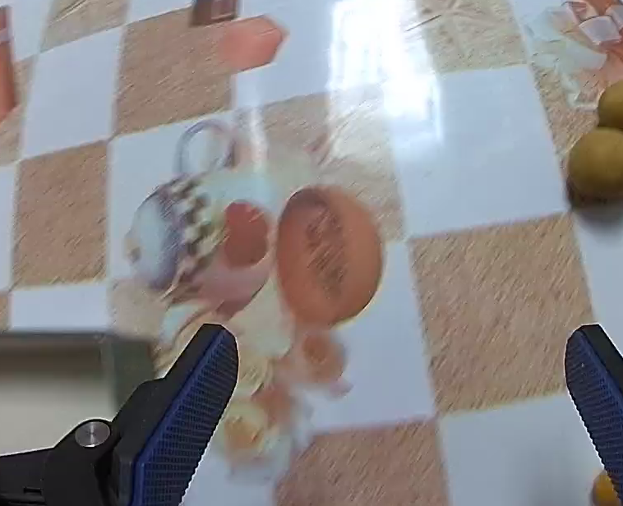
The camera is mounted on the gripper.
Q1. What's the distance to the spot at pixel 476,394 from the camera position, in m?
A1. About 0.168 meters.

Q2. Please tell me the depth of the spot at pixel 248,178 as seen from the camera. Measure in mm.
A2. About 202 millimeters.

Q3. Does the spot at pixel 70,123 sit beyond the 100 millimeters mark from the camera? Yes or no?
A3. Yes.

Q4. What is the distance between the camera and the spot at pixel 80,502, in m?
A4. About 0.061 meters.

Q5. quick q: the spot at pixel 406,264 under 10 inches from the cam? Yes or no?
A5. Yes.

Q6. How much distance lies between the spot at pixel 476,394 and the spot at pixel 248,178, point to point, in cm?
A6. About 12.0 centimeters.

